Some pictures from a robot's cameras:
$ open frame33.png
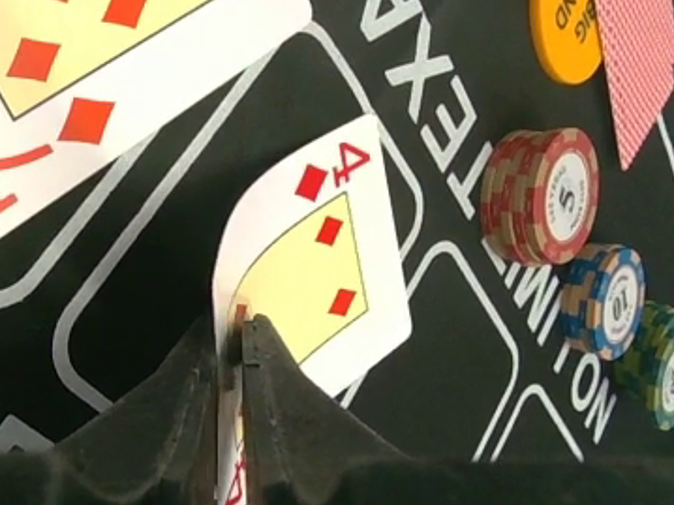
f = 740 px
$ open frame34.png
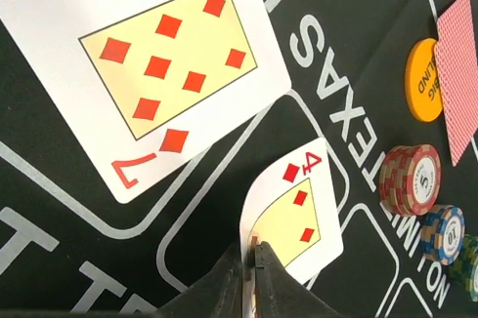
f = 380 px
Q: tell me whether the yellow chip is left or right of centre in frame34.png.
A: right
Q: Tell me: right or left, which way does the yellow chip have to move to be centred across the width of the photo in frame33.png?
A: left
